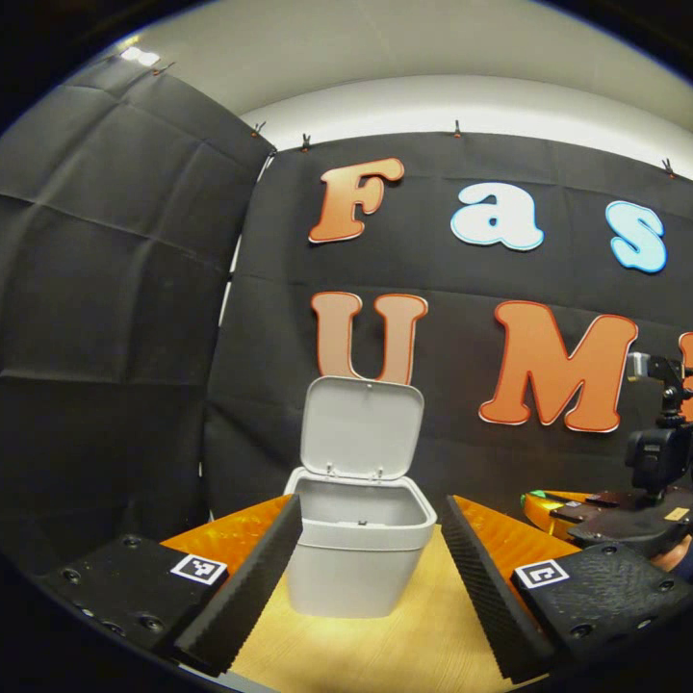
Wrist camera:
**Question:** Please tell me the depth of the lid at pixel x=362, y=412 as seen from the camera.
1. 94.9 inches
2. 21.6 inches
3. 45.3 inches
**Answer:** 2

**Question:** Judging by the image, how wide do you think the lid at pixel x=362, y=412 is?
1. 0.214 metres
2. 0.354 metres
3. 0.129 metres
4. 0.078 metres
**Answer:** 1

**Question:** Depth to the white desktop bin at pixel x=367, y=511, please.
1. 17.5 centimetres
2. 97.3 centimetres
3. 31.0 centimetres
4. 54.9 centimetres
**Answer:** 4

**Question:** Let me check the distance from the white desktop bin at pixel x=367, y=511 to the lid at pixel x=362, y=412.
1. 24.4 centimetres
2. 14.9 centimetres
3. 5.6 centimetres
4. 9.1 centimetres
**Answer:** 1

